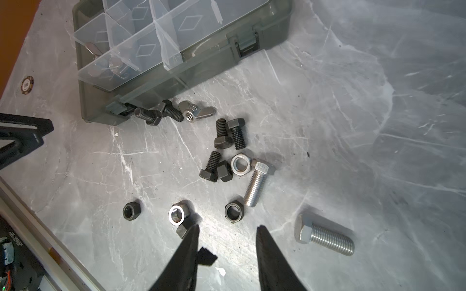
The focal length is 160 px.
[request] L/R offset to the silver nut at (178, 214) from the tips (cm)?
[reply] left 6.4
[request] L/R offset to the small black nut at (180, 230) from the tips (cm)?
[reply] left 5.4
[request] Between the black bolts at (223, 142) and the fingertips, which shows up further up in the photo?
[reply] the black bolts at (223, 142)
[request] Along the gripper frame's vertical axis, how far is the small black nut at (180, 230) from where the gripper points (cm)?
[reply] down 9.0
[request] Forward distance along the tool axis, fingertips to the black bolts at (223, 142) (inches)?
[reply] 4.3
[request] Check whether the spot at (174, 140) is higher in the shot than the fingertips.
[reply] yes
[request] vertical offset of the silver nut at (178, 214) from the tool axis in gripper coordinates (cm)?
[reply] down 9.2
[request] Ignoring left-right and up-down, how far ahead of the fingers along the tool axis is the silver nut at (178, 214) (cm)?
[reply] 9.2
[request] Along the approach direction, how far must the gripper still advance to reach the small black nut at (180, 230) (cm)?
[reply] 6.8
